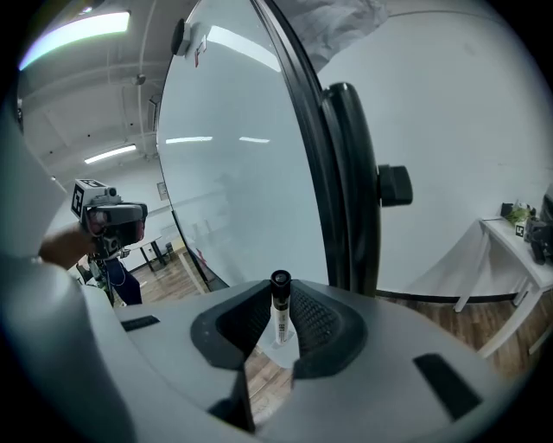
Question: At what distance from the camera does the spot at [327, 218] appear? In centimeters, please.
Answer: about 8.5cm

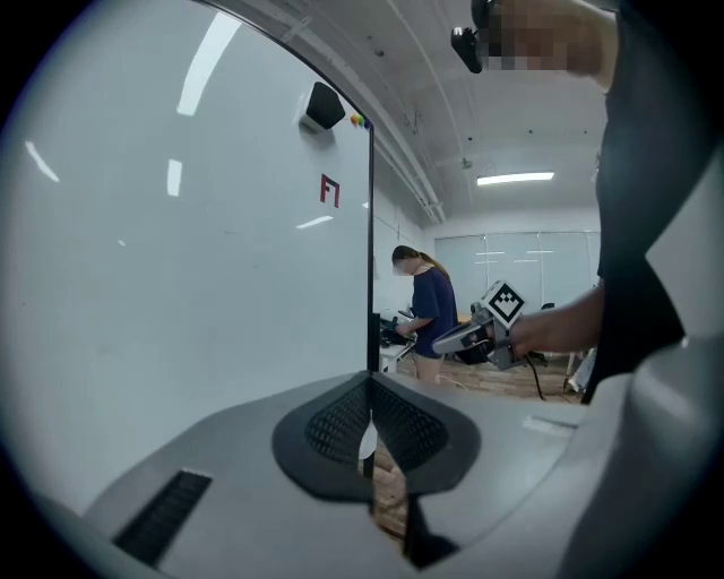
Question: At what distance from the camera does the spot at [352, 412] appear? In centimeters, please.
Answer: about 8.2cm

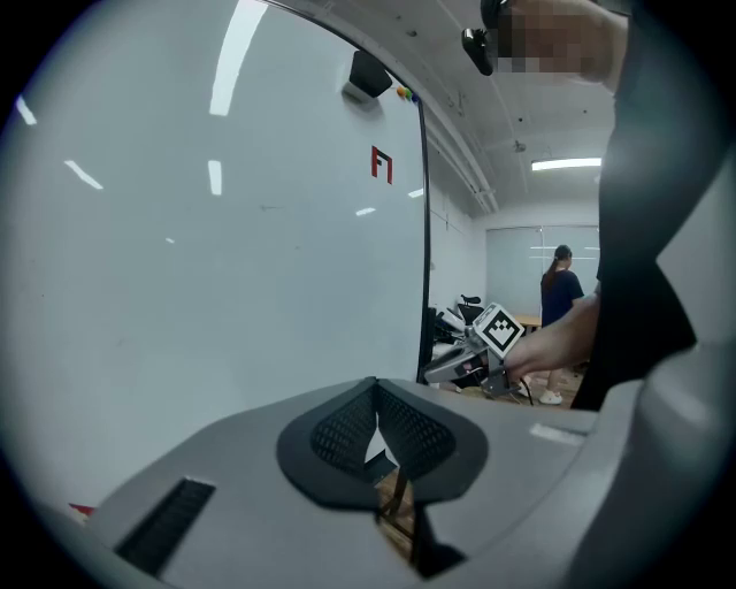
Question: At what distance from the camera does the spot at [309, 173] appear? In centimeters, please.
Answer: about 16.8cm

